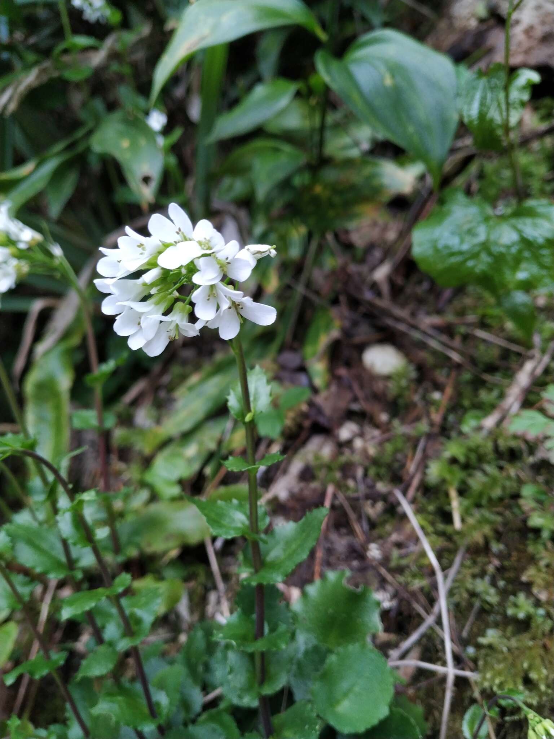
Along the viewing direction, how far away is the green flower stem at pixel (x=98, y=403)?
About 20.4 cm
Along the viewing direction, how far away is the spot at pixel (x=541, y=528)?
About 18.4 cm
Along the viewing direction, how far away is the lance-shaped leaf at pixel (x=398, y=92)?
About 22.7 cm
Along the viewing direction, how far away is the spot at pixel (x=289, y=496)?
About 22.3 cm
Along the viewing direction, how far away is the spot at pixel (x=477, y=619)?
About 17.7 cm
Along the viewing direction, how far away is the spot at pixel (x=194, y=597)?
About 21.7 cm
